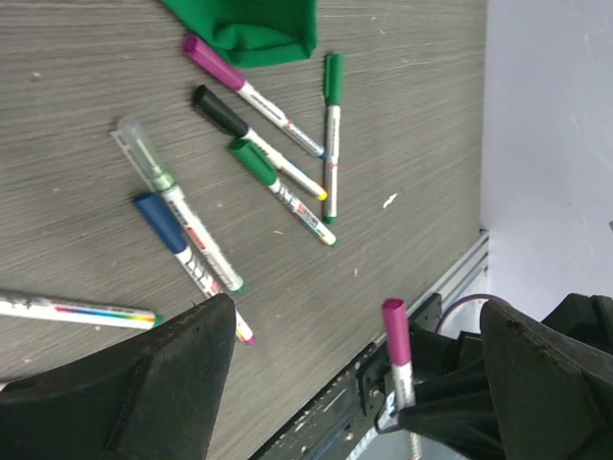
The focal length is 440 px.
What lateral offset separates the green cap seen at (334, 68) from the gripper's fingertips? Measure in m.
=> Left 0.020 metres.
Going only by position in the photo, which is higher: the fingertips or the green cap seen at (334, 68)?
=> The green cap seen at (334, 68).
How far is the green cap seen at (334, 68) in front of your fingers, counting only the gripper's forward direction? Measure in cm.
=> ~25.5 centimetres.
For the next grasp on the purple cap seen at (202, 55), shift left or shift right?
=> Left.
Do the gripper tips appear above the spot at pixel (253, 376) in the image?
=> Yes.
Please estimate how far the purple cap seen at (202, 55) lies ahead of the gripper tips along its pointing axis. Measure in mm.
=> ~165 millimetres.
